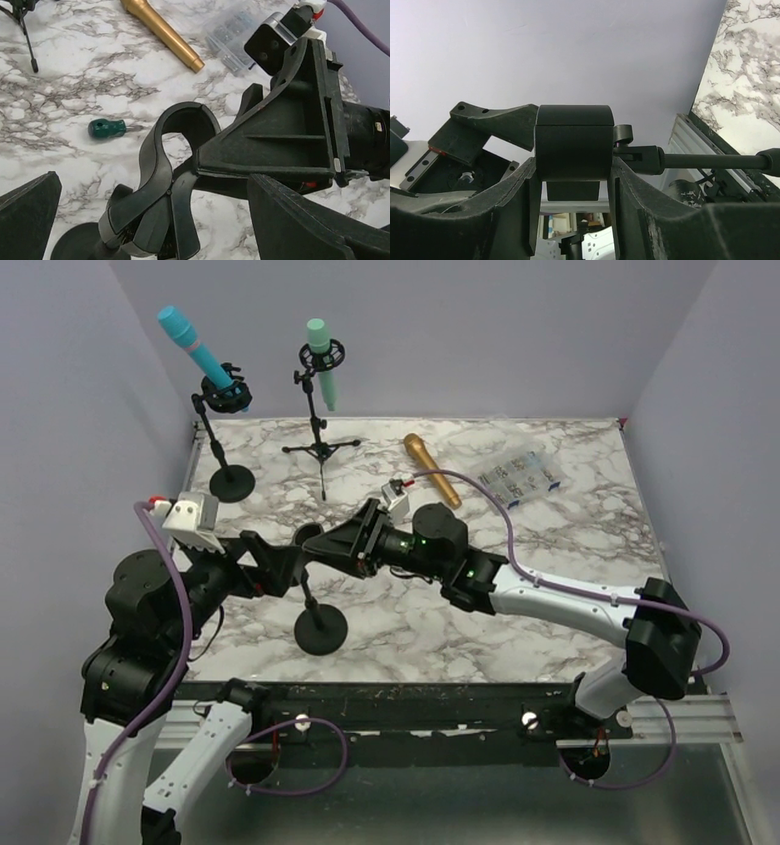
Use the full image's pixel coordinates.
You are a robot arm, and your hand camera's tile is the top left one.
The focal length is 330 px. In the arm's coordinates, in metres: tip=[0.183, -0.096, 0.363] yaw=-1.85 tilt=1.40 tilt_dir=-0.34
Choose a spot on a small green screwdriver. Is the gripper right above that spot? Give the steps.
Small green screwdriver: at (105, 127)
Where the gripper would land: (139, 202)
Offset right in the picture ~ 0.010 m, ignoring height (the point only appears left of the landing spot because of the viewpoint)
Offset up in the picture ~ 0.217 m
Picture right, in the arm's axes = (cos(yaw), sin(yaw)) = (cos(-1.85), sin(-1.85)) = (-0.276, -0.961)
Picture up, in the arm's axes = (-sin(yaw), cos(yaw)) = (0.961, -0.276)
Move = offset right * picture right + offset up * picture up = 0.010 * (-0.276, -0.961) + 0.217 * (0.961, -0.276) = (0.206, -0.070) m
Goal = tip + move = (0.183, -0.096) + (0.206, -0.070) = (0.389, -0.166) m
Distance to move = sqrt(0.206**2 + (-0.070)**2) = 0.218 m
Lined up (within 0.02 m)? 0.218 >= 0.02, so no
